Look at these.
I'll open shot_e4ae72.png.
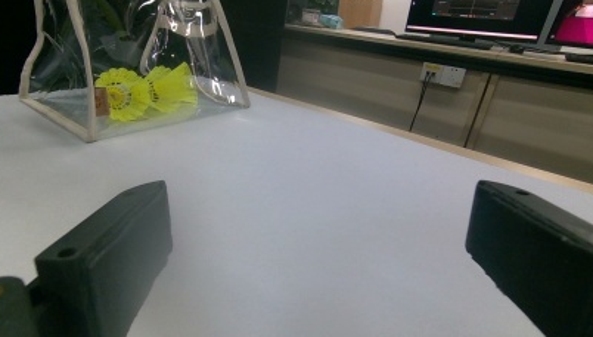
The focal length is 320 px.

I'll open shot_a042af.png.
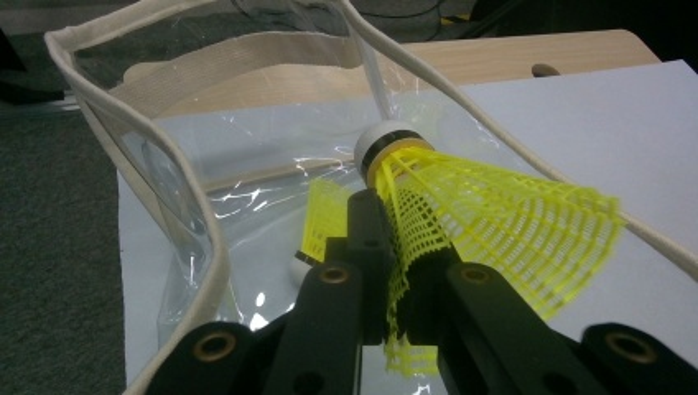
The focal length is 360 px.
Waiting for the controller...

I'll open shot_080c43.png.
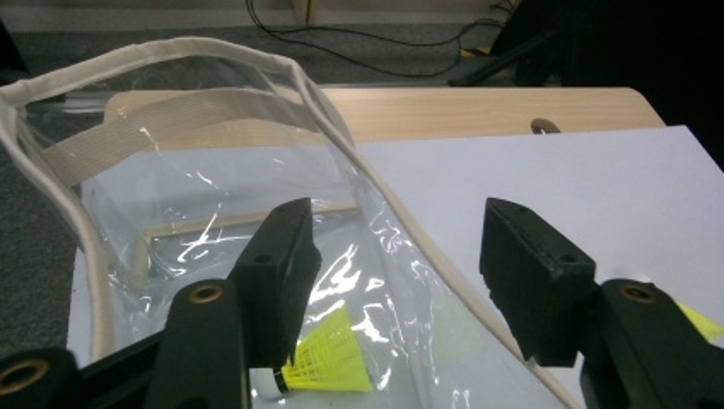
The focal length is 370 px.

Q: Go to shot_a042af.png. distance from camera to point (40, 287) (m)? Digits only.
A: 0.87
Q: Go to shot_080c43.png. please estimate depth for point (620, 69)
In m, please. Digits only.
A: 1.27
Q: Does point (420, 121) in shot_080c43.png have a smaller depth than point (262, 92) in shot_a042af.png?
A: No
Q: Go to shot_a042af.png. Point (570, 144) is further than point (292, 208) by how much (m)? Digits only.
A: 0.11
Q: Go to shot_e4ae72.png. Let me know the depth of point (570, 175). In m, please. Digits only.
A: 1.21
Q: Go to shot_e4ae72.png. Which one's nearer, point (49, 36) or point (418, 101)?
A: point (49, 36)
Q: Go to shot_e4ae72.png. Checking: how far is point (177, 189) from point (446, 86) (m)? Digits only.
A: 1.34
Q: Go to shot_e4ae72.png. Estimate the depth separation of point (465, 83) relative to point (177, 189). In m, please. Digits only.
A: 1.02
